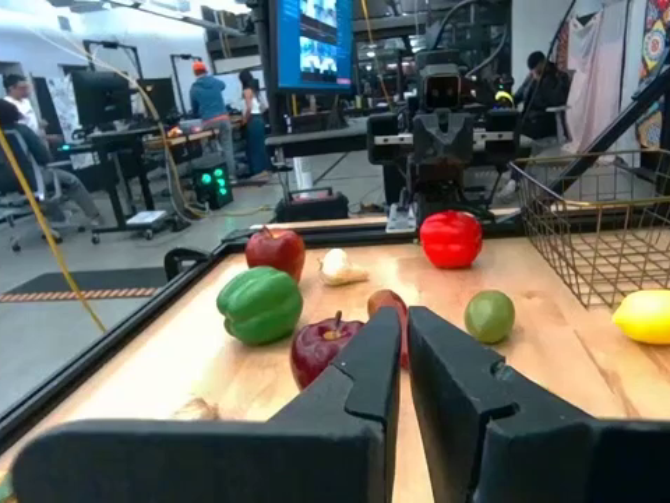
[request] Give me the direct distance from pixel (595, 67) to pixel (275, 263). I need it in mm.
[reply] approx. 5345 millimetres
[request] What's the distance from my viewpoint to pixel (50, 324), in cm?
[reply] approx. 266.2 centimetres
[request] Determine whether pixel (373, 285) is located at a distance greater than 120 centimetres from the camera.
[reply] no
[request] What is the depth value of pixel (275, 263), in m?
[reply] approx. 0.604 metres
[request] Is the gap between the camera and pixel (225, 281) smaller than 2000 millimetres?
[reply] yes
